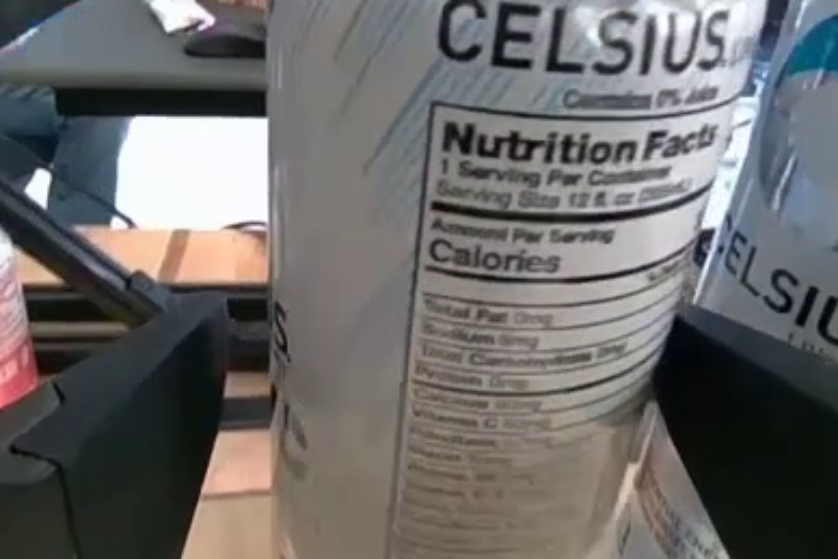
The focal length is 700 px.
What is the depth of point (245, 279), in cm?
53.8
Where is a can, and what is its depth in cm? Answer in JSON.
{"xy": [515, 16], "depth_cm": 6.2}
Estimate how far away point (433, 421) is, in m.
0.081
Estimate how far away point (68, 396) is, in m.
0.071
